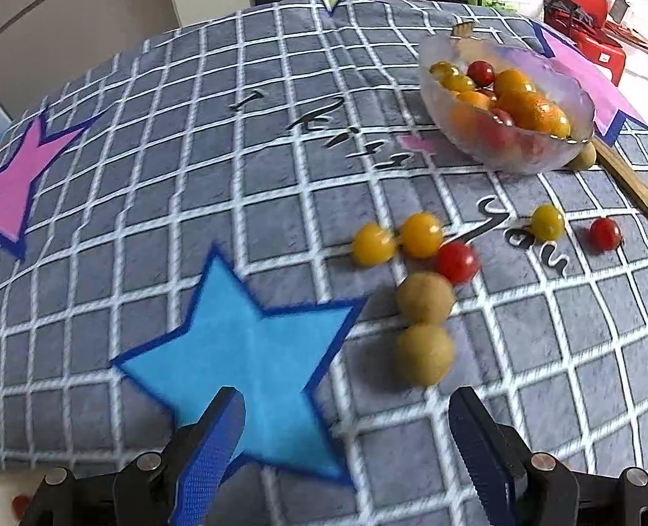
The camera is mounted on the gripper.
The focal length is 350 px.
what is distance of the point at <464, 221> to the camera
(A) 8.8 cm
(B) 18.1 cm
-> B
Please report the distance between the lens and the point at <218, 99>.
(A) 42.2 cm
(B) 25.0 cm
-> B
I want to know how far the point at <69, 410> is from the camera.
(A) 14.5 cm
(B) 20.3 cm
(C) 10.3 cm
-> A
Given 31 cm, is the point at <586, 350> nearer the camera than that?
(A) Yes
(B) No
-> A
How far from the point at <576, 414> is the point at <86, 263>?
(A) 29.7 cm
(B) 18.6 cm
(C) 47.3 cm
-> A
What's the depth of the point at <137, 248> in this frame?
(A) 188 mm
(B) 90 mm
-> A
